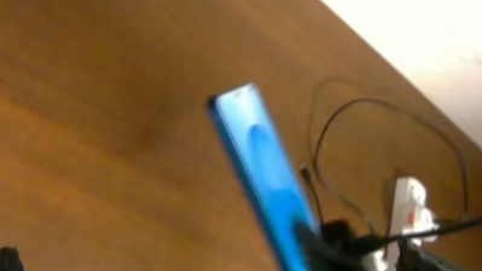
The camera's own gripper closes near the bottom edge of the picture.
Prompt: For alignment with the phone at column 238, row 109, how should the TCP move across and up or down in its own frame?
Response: right 0.016 meters, then down 0.025 meters

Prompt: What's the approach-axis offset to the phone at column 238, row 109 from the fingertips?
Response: 0.156 meters

